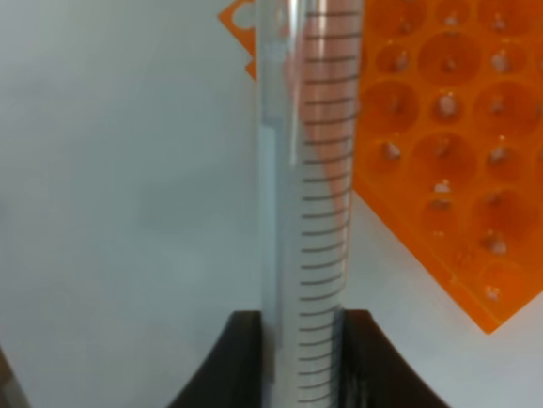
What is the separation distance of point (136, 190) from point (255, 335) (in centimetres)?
25.4

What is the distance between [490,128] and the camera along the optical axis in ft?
0.915

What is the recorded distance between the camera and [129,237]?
0.332 m

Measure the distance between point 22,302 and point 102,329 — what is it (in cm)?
5.3

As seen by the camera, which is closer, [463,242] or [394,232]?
[463,242]

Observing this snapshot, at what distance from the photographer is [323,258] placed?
114 mm

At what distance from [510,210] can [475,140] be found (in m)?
0.037

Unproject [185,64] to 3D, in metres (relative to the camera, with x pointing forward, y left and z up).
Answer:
(0.359, 0.053, 0.087)

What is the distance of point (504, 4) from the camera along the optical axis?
0.286m

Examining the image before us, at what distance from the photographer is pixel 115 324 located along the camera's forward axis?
0.318 metres

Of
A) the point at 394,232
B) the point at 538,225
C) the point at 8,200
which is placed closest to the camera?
the point at 538,225

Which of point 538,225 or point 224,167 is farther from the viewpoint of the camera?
point 224,167

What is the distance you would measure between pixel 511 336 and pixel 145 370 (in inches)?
7.39

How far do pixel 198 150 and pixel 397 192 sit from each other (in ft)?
0.413

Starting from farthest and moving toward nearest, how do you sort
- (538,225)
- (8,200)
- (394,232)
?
(8,200)
(394,232)
(538,225)

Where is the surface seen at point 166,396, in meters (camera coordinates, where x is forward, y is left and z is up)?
(0.301, 0.055, -0.100)

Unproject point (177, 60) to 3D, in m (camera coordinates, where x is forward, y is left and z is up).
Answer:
(0.361, 0.059, 0.090)

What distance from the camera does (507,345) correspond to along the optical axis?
0.278 metres

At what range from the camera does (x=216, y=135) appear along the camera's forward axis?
341 mm

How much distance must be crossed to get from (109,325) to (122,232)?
5.3cm

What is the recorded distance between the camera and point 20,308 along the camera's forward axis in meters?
0.331

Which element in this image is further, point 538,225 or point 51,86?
point 51,86

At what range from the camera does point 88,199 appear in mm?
344
